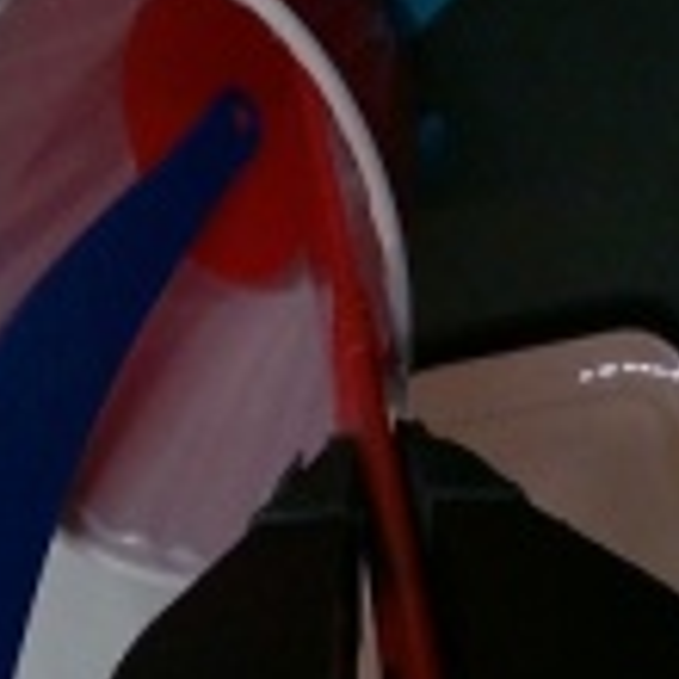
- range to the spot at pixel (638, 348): 28.2 centimetres
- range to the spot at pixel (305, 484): 11.8 centimetres
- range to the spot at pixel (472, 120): 27.7 centimetres
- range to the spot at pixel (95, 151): 23.6 centimetres
